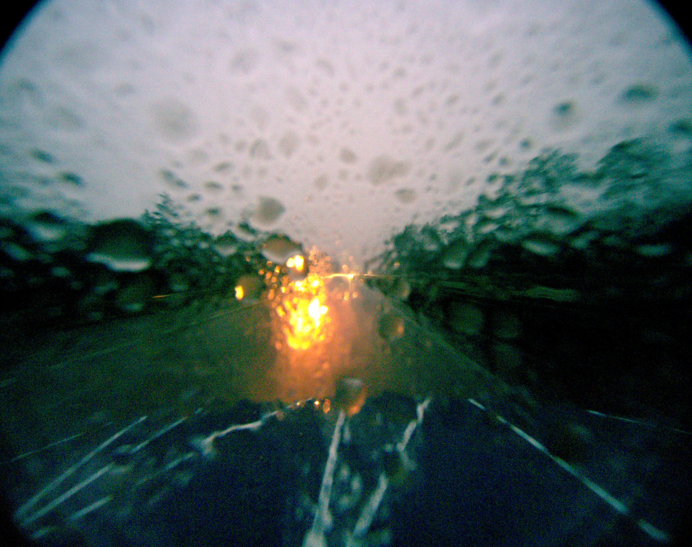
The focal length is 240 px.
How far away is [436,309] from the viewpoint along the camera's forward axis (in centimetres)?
945

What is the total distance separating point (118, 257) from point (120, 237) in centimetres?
187

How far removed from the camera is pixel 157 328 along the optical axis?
27.7ft

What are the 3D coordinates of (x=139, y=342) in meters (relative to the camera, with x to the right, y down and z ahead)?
(-5.60, 1.78, 6.55)

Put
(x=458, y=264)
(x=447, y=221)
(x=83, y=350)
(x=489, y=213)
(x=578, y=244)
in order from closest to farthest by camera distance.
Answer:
(x=83, y=350) → (x=578, y=244) → (x=489, y=213) → (x=458, y=264) → (x=447, y=221)

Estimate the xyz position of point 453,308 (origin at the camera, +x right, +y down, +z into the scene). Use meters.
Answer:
(4.45, 1.33, 10.19)

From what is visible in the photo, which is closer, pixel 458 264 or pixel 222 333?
pixel 222 333

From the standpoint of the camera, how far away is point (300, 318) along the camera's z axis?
942 cm

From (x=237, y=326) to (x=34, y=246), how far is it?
4079 cm

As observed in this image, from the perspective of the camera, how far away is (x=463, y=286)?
850 centimetres

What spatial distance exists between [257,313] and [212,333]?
11.5 feet

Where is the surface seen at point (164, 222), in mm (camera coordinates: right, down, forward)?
(-51750, -15197, 68786)

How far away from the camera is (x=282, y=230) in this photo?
2068 inches

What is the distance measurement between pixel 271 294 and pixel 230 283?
28.7 meters

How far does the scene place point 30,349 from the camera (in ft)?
20.6

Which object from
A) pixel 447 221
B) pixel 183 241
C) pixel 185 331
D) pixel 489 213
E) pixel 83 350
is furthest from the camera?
pixel 447 221

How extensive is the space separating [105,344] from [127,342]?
1.45 feet

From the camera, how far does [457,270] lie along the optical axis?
6635cm

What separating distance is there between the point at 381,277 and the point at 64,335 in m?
27.8

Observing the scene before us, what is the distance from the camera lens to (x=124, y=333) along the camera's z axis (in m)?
7.87

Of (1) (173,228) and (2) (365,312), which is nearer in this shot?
(2) (365,312)

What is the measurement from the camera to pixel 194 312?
12051 mm
